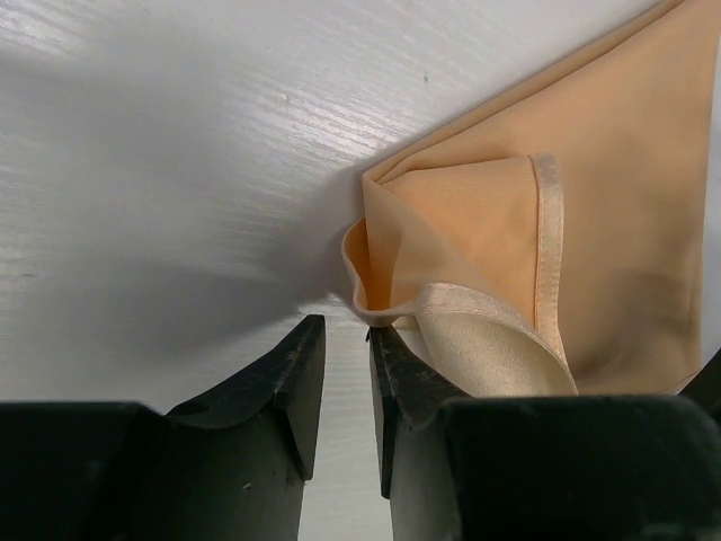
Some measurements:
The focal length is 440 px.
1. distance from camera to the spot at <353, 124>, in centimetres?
14.3cm
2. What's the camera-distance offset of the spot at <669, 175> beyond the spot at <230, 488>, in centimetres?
17.0cm
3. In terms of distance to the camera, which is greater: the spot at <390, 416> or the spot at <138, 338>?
The spot at <138, 338>
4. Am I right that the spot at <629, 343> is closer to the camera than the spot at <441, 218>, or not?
No
